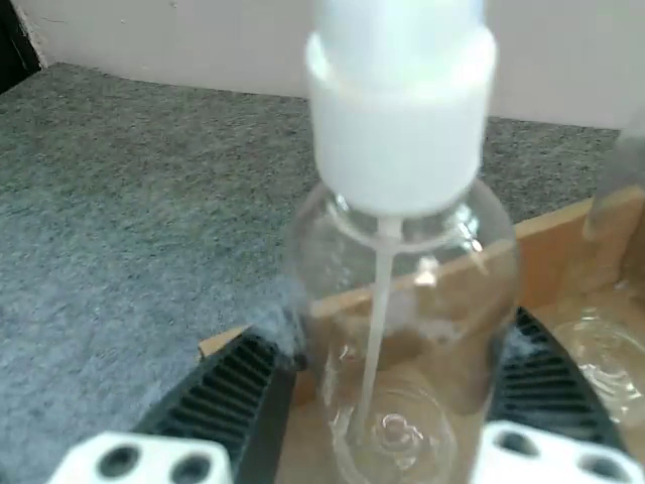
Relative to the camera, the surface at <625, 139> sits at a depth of 9.3 inches.
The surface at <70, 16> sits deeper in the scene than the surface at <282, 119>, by 2.1 inches.
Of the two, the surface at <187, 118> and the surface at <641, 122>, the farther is the surface at <187, 118>.
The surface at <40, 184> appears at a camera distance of 10.3 inches.
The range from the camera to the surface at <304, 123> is 11.1 inches.
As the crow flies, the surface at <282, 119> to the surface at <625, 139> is 7.5 inches.
